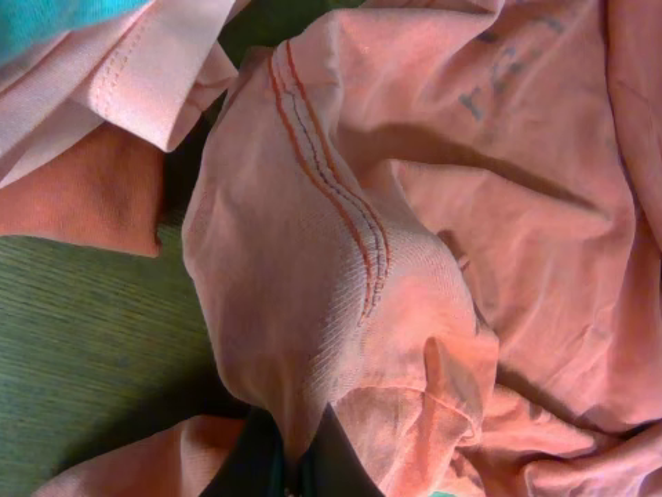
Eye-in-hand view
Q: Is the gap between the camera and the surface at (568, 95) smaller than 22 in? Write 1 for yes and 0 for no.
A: 1
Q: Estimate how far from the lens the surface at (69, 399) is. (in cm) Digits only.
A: 16.9
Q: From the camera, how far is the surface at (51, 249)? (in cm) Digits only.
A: 15.6
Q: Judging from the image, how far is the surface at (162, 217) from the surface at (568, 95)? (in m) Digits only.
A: 0.213
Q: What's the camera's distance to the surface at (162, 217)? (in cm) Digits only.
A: 17.2
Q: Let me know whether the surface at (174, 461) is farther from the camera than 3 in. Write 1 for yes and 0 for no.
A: 1
